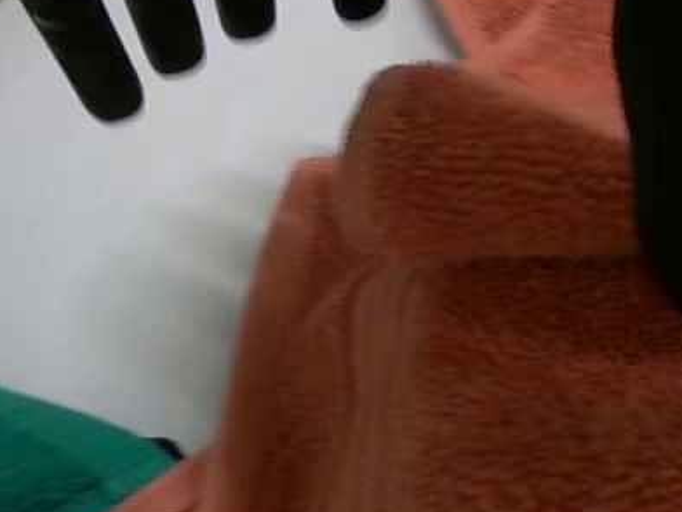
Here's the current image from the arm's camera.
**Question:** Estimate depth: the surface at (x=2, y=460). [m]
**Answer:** 0.159m

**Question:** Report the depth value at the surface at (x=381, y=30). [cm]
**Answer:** 34.5cm

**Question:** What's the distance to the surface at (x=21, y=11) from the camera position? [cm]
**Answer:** 54.0cm

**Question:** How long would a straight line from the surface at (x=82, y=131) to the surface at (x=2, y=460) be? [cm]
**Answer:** 28.7cm

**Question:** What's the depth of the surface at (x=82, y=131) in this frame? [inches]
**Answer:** 16.0in

